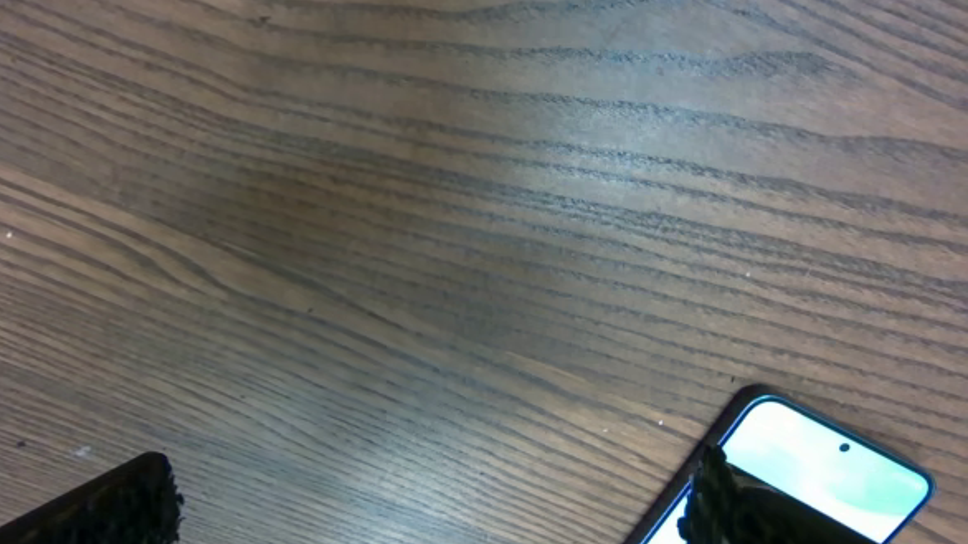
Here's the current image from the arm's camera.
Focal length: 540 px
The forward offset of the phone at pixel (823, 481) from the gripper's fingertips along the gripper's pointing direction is 6.7 cm.
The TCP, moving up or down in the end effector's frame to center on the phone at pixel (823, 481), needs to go 6.7 cm down.
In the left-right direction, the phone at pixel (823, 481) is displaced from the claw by 13.3 cm to the right.
